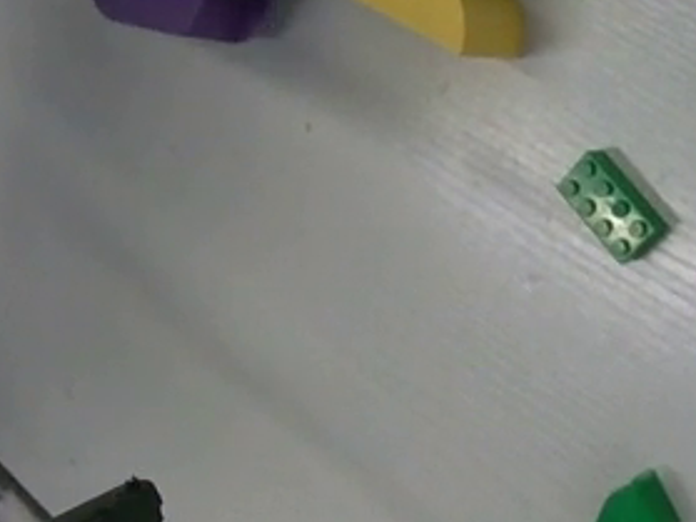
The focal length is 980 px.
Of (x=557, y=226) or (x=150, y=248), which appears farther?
(x=150, y=248)

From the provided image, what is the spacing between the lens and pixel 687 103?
276 millimetres

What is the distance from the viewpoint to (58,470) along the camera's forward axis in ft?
1.77

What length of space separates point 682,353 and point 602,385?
1.20 inches

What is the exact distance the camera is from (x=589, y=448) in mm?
312

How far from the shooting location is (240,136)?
402 millimetres

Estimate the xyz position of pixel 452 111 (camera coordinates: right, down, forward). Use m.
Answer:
(0.035, -0.049, 0.332)

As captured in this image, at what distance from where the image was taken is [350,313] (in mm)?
376

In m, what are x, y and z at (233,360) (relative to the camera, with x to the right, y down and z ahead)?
(-0.048, 0.043, 0.426)

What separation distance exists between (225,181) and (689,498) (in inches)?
8.78

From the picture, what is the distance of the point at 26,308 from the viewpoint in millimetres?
530

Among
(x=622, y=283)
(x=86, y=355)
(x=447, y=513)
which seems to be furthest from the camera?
(x=86, y=355)

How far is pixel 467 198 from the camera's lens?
13.09 inches

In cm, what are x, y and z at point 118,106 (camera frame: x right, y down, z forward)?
(-9.8, -6.5, 45.2)

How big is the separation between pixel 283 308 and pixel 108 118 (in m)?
0.13

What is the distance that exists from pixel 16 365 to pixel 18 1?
0.19m

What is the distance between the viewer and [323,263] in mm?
382

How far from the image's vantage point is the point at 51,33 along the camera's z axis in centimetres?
47.6

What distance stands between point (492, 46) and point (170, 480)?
0.27 meters

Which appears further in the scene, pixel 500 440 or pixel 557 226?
pixel 500 440

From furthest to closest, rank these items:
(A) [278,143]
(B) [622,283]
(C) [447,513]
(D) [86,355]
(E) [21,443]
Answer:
(E) [21,443]
(D) [86,355]
(A) [278,143]
(C) [447,513]
(B) [622,283]

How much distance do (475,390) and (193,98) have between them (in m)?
0.17

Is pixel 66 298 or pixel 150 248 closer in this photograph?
pixel 150 248
